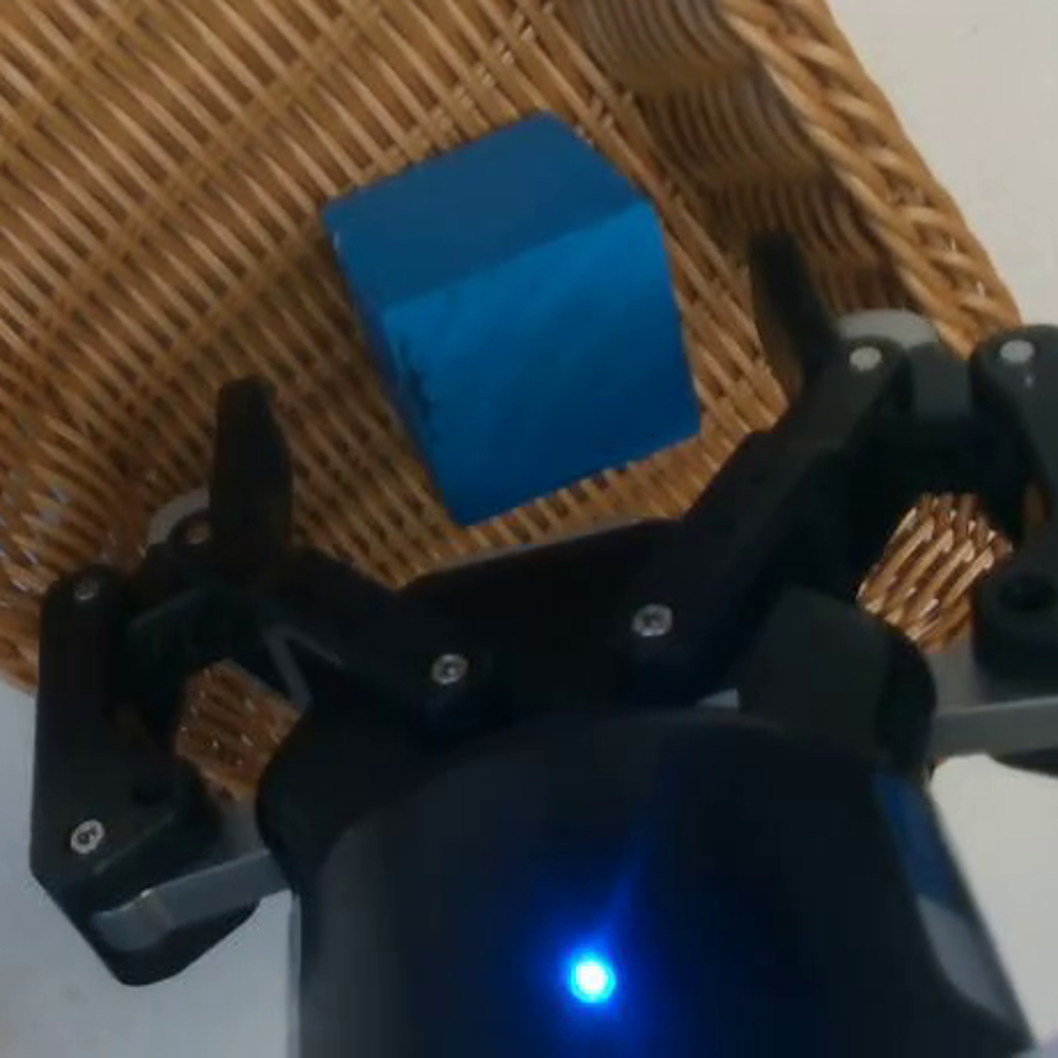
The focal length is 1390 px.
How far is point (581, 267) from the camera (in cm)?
23.1
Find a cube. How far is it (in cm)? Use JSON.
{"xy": [517, 347], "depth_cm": 23.8}
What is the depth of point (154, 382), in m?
0.295
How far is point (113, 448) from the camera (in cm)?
30.2
